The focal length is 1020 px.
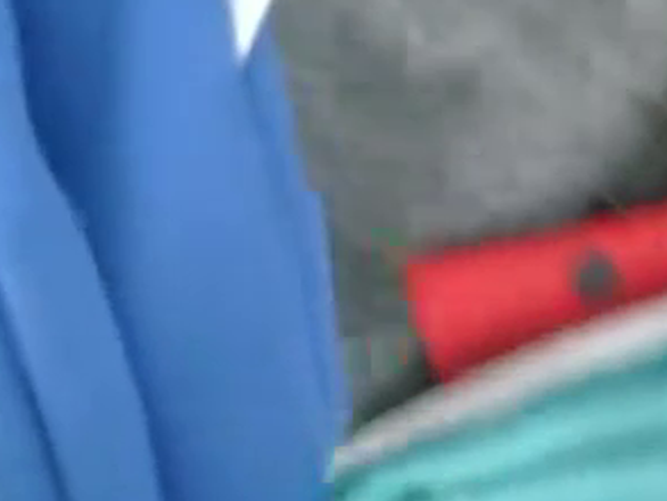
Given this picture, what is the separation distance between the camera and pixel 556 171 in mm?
207

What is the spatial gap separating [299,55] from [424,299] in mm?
52

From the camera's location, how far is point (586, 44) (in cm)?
19.8

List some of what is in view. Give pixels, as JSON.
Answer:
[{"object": "blue shirt", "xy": [30, 247]}]

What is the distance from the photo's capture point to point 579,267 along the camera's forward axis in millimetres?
192

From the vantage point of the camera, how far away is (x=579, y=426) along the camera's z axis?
0.556ft

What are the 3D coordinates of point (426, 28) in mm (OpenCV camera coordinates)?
(17, -40, 195)

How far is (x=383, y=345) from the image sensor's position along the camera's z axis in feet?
0.71

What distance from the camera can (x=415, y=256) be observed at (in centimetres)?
21.1

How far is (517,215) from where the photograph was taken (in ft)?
0.69

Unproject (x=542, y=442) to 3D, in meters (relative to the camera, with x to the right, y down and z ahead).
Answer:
(0.034, 0.032, 0.172)

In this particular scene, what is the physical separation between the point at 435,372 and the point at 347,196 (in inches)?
1.72

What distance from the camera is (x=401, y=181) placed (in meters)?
0.20
